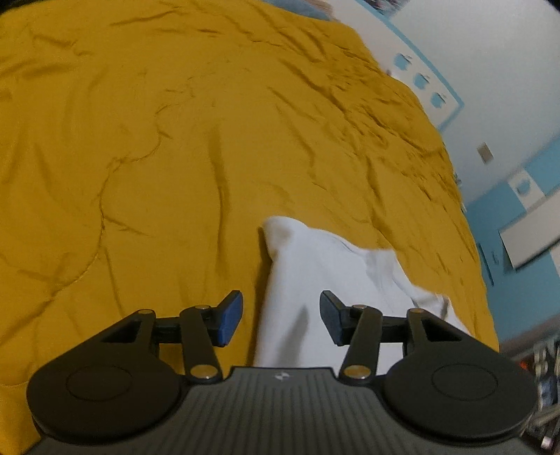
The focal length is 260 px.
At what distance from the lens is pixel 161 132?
0.231 m

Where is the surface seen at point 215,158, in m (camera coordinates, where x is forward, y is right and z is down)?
(0.257, -0.067, -0.077)

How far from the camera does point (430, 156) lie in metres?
1.067

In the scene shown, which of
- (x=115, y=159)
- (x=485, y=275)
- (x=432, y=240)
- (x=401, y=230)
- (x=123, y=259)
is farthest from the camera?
(x=485, y=275)

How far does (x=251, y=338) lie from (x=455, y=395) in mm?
154

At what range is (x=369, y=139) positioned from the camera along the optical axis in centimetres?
67.7

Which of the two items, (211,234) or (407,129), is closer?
(211,234)

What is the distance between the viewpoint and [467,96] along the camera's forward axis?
1.284 meters

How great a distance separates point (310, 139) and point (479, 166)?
1985 millimetres

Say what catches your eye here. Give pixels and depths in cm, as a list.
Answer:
- yellow quilt (157, 157): 21.3 cm

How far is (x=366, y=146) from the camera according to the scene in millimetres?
576

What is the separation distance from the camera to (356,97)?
0.898 m

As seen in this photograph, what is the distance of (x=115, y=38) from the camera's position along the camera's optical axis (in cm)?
26.4

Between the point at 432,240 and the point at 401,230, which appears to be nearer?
the point at 401,230

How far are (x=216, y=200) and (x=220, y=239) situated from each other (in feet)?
0.135

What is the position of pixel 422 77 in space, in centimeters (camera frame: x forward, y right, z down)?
(128.1, 92.0, -100.2)

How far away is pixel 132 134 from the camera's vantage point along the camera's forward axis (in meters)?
0.206

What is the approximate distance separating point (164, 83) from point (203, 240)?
0.774 feet
